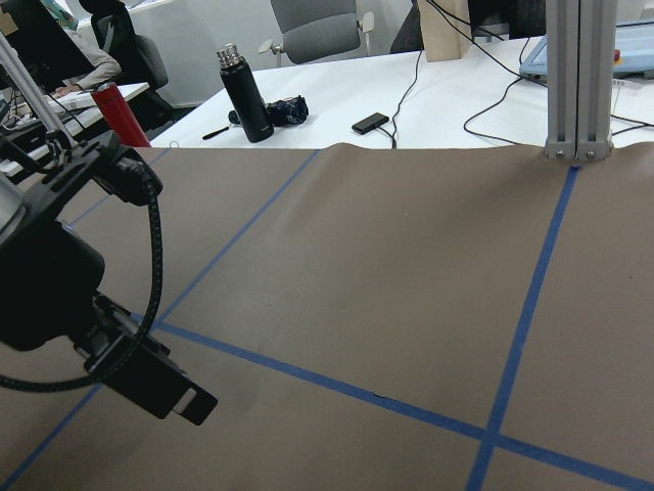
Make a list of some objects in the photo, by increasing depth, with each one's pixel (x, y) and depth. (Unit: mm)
- black water bottle: [236, 76], 995 mm
- black folded umbrella: [294, 110], 1050 mm
- red cylinder: [118, 115], 1097 mm
- cardboard box: [441, 42], 1126 mm

